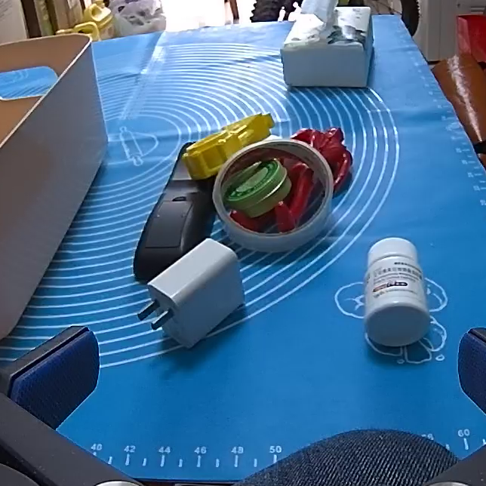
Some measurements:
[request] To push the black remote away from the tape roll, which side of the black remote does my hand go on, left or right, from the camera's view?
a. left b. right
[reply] b.
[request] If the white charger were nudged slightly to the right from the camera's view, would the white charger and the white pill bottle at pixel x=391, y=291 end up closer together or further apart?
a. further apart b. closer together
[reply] b.
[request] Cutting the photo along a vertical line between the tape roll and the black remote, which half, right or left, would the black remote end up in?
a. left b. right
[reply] a.
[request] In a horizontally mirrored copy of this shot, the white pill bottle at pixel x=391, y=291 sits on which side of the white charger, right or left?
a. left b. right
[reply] a.
